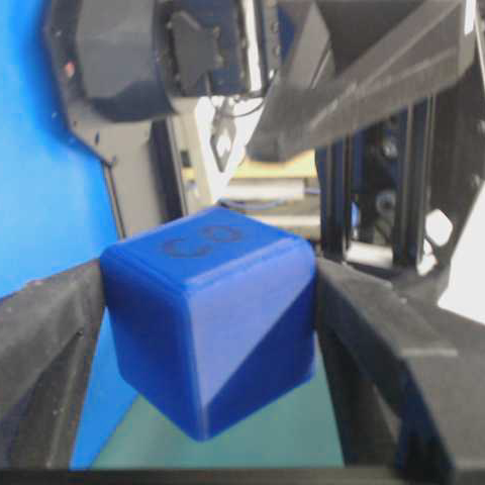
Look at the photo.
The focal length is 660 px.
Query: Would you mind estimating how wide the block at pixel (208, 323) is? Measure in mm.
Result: I'd put it at 50 mm.
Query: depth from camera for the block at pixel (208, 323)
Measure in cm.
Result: Maybe 13.0 cm.
